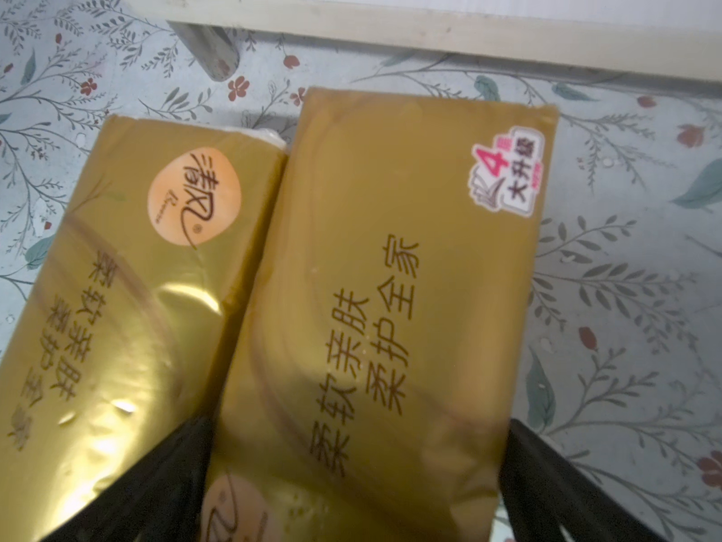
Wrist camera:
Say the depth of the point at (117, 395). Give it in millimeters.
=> 89 mm.
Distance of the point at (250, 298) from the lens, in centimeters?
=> 9.8 cm.
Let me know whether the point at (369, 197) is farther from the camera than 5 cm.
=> Yes.
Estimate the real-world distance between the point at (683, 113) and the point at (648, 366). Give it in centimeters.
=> 11.8 cm.
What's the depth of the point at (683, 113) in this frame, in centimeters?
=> 15.4 cm.
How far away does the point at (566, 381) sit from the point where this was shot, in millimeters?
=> 141 mm.
